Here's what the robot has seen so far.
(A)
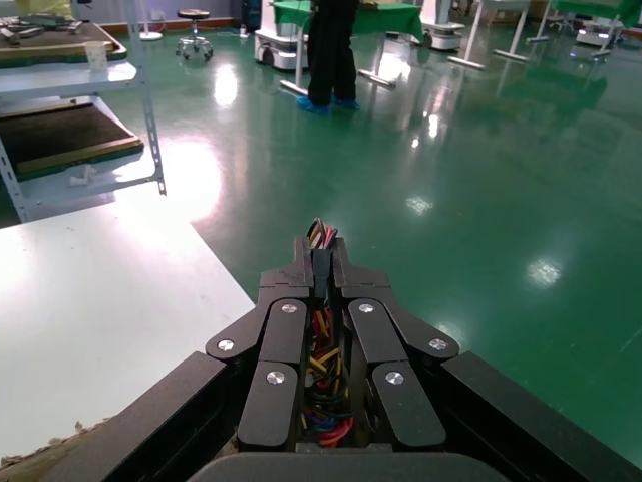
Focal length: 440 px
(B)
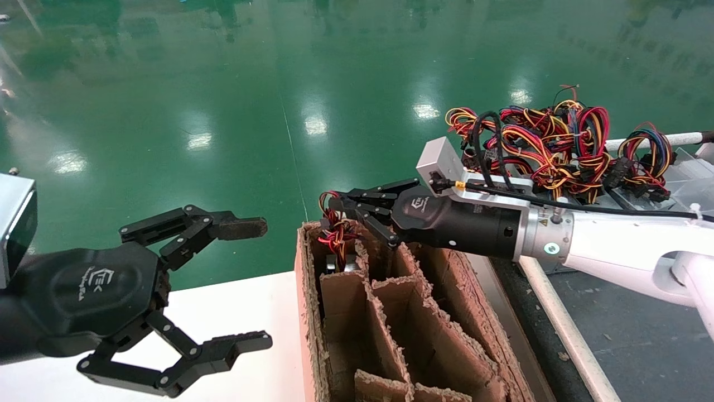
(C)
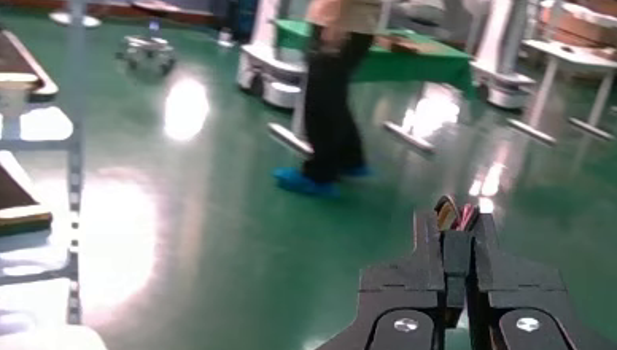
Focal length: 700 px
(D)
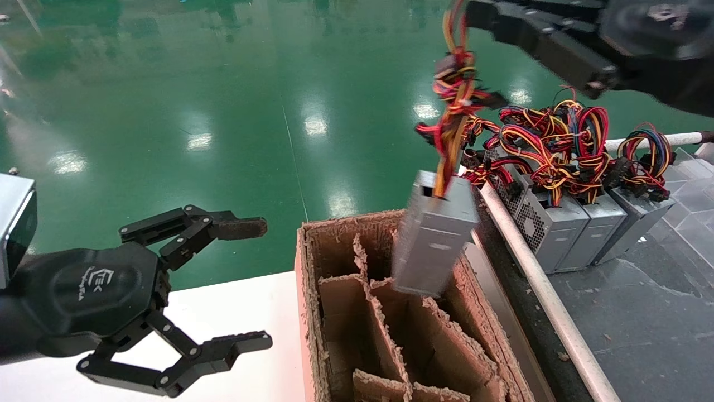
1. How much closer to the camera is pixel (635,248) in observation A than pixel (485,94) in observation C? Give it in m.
4.51
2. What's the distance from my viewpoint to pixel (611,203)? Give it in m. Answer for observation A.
2.66
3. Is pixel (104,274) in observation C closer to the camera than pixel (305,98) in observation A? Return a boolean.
true
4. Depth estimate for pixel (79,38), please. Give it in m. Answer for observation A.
1.57
